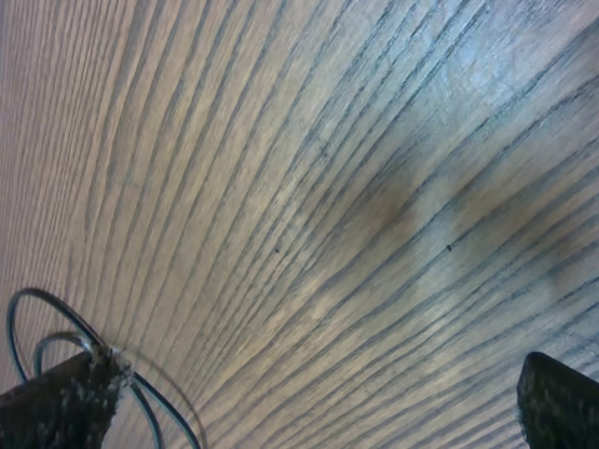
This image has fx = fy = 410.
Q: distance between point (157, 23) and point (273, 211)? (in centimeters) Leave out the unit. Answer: 8.7
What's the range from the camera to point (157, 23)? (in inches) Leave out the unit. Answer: 6.4
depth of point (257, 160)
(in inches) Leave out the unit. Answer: 6.2
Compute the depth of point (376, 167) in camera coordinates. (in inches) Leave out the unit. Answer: 5.3
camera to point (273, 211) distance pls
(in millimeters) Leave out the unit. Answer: 162
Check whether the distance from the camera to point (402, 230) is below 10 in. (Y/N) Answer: Y
